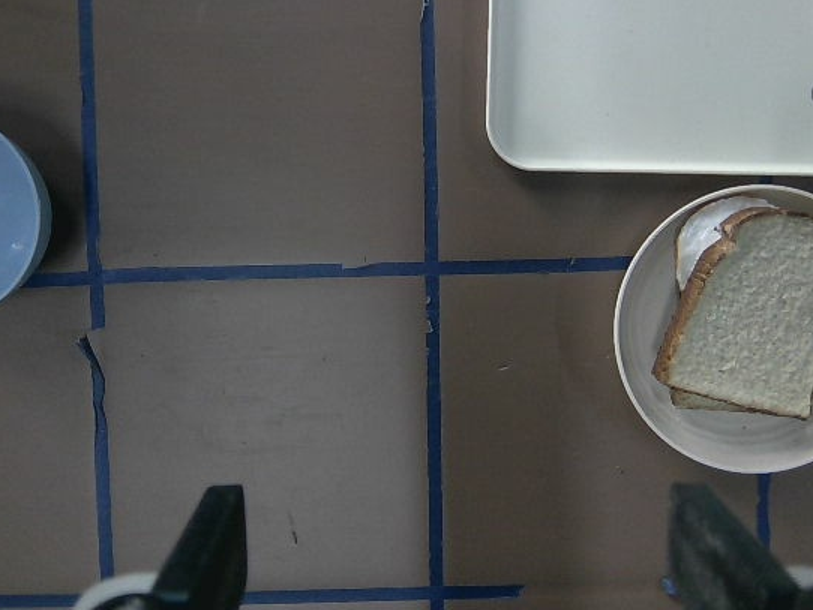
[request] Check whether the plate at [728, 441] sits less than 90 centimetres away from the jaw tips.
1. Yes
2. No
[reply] 1.
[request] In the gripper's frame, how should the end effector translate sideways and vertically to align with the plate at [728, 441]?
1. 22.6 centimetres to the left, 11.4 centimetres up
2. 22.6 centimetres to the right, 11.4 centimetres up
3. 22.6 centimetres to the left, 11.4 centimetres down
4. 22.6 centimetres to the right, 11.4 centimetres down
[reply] 4.
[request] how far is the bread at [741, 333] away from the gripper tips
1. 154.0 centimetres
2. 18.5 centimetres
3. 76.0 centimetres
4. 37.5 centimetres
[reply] 4.
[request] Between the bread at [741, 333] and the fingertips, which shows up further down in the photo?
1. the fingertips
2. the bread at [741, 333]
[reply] 1.
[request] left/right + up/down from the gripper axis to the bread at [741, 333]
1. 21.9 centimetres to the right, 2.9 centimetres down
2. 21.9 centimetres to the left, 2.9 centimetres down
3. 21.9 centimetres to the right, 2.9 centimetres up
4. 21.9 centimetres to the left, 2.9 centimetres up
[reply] 1.
